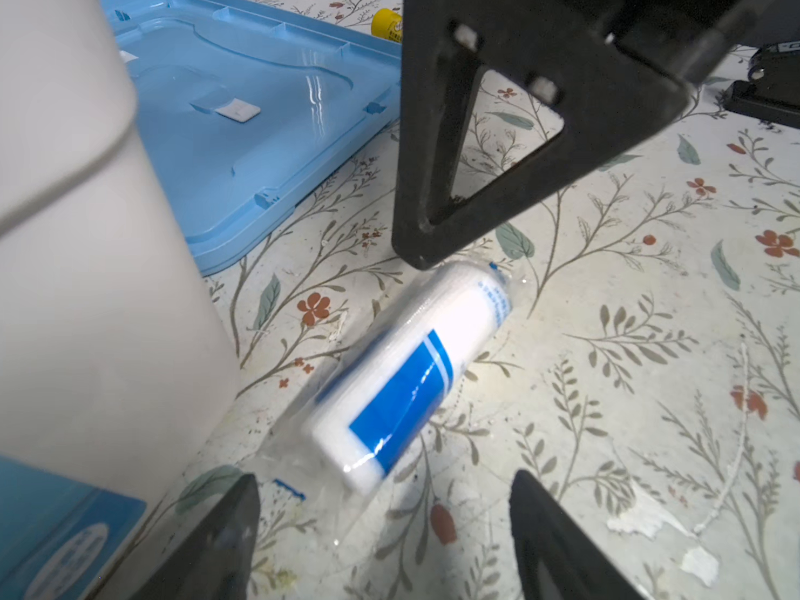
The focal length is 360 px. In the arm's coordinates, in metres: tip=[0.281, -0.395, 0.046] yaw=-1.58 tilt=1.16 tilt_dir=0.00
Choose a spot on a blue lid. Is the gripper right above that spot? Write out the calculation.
Blue lid: pixel (215, 47)
Where the gripper would land: (380, 495)
Gap right in the image ≈ -0.141 m
Gap up in the image ≈ 0.329 m
Image right, in the arm's axes = (cos(yaw), sin(yaw)) = (cos(-1.58), sin(-1.58)) = (-0.009, -1.000)
Image up, in the arm's axes = (-sin(yaw), cos(yaw)) = (1.000, -0.009)
Move = gap right × image right + gap up × image up = -0.141 × (-0.009, -1.000) + 0.329 × (1.000, -0.009) = (0.330, 0.138) m
Target = tip + move = (0.281, -0.395) + (0.330, 0.138) = (0.611, -0.257) m
Distance to move = √(0.330² + 0.138²) = 0.358 m
Lined up (within 0.02 m)? 0.358 ≥ 0.02, so no
